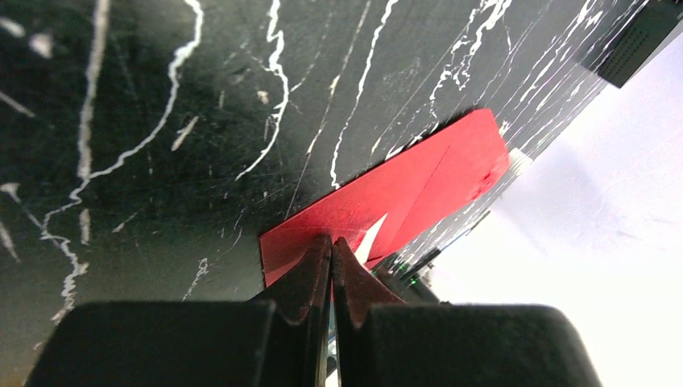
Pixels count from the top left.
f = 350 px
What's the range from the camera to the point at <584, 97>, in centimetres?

42 cm

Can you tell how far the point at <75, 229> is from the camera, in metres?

0.06 m

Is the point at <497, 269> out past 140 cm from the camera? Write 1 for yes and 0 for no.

0

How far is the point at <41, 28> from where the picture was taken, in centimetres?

4 cm

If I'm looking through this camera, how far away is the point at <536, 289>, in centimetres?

72 cm

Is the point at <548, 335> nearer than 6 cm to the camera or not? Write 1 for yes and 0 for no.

1

